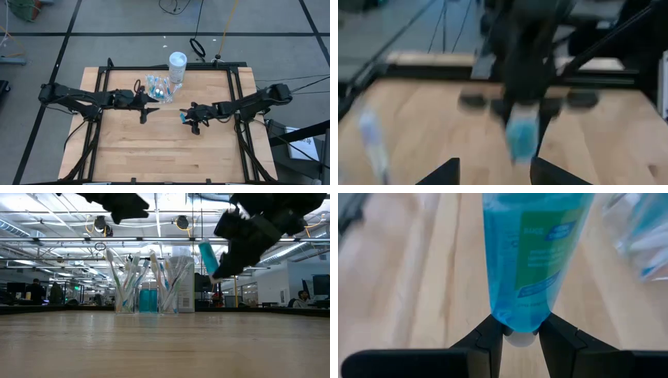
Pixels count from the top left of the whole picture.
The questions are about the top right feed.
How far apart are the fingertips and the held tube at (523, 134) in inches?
7.1

